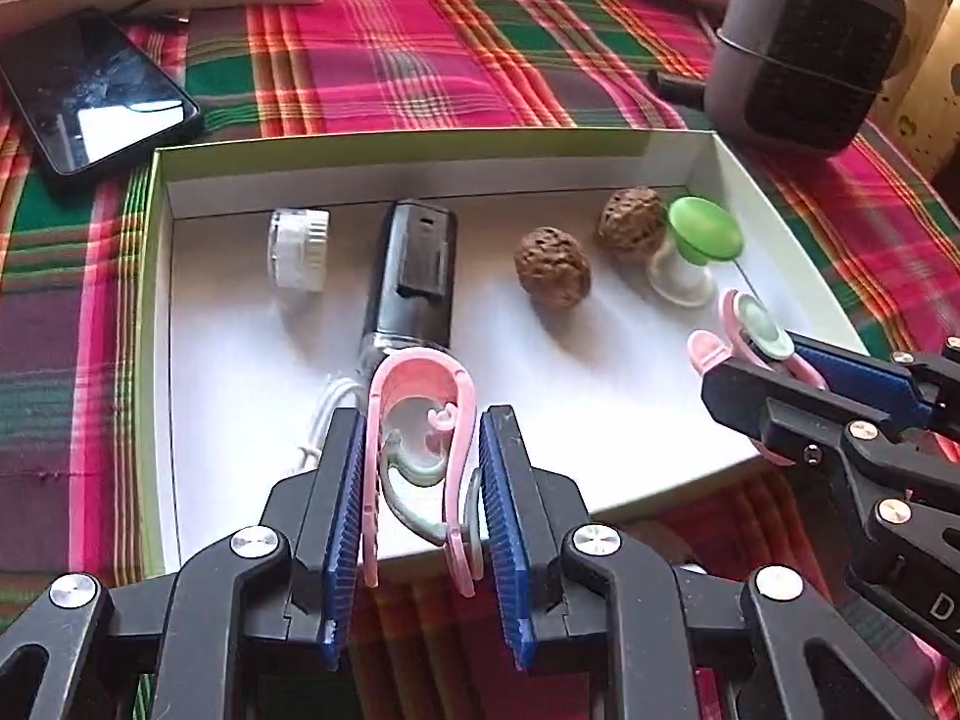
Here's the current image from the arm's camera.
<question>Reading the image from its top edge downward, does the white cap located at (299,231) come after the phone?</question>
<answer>yes</answer>
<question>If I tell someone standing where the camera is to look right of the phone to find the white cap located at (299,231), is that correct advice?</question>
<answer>yes</answer>
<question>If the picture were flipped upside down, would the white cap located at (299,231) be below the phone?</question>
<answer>no</answer>
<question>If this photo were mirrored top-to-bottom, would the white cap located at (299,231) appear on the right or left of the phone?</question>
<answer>right</answer>
